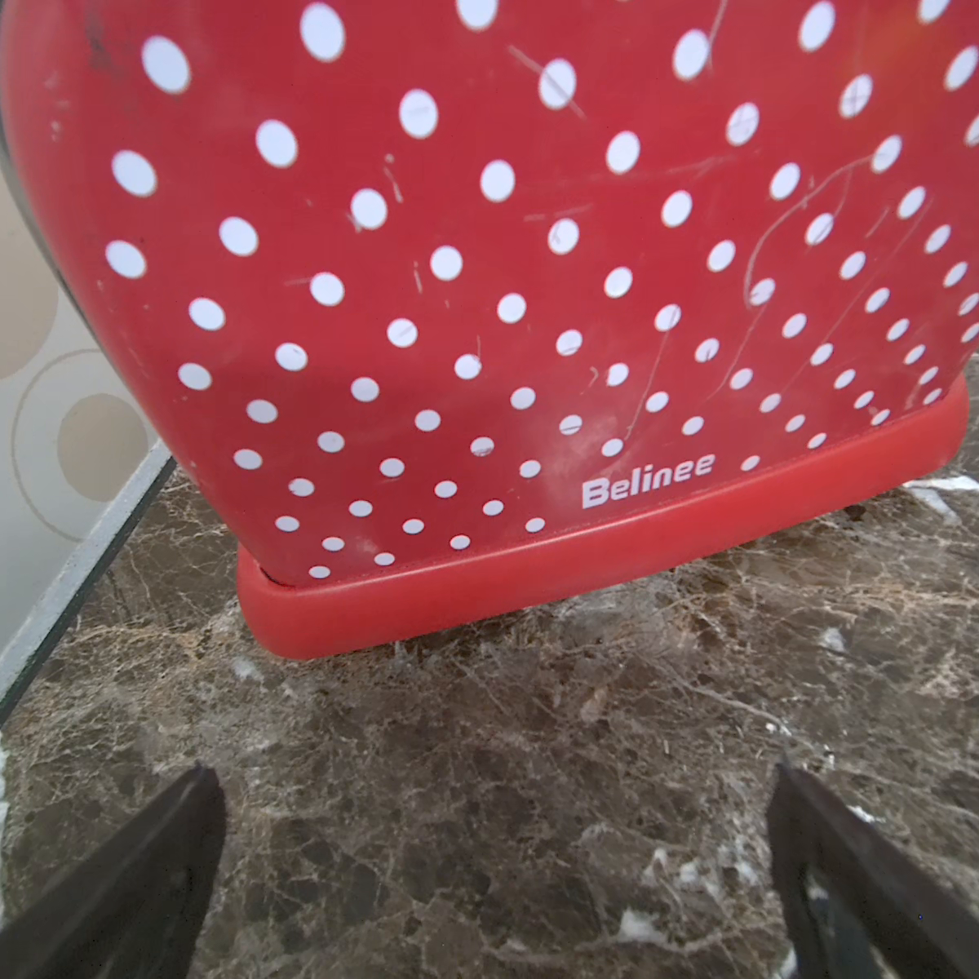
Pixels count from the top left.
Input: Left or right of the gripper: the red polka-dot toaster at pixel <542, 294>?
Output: Right.
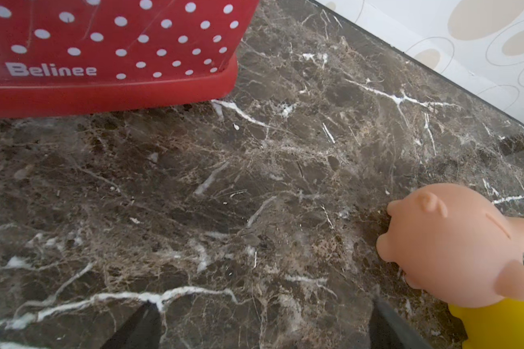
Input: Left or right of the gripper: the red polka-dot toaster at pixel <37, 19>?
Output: Left.
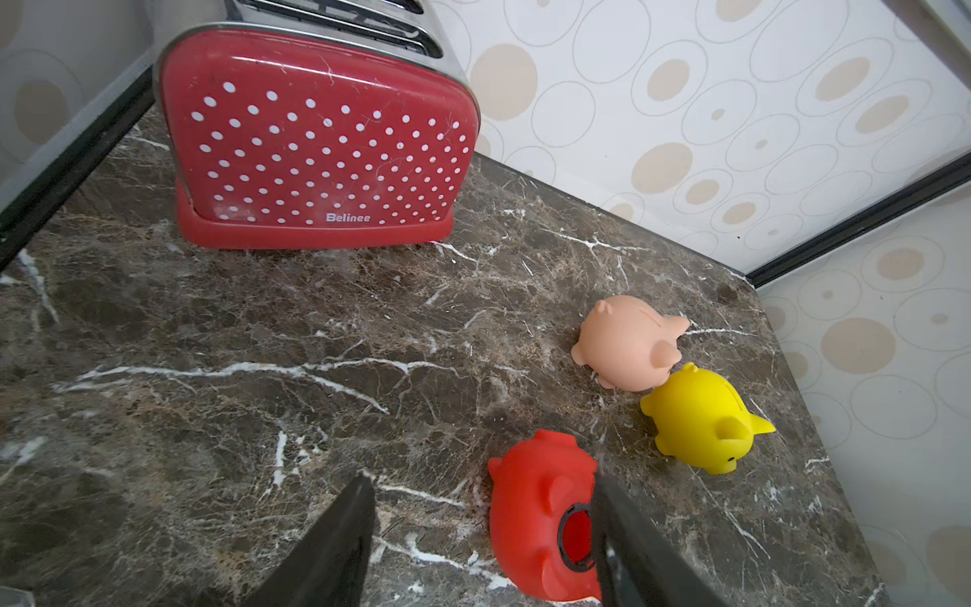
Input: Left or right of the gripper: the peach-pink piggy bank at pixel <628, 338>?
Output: Right.
